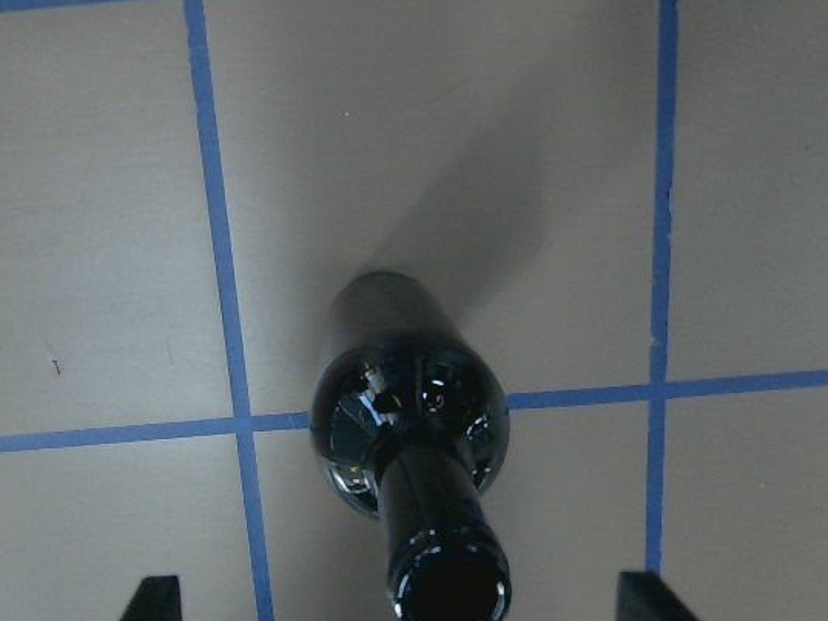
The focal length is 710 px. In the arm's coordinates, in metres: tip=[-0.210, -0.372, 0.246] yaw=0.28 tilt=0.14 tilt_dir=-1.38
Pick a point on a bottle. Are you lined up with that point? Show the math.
Bottle: at (407, 412)
Where the gripper would land: (393, 582)
Gap right in the image: about 0.009 m
Gap up in the image: about 0.013 m
Image right, in the arm's axes = (cos(yaw), sin(yaw)) = (cos(0.28), sin(0.28)) = (0.961, 0.276)
Image up, in the arm's axes = (-sin(yaw), cos(yaw)) = (-0.276, 0.961)
Move = gap right * image right + gap up * image up = 0.009 * (0.961, 0.276) + 0.013 * (-0.276, 0.961) = (0.005, 0.015) m
Goal = tip + move = (-0.210, -0.372) + (0.005, 0.015) = (-0.205, -0.357) m
Length of the move = sqrt(0.005^2 + 0.015^2) = 0.016 m
Lined up (within 0.02 m)? 0.016 < 0.02, so yes
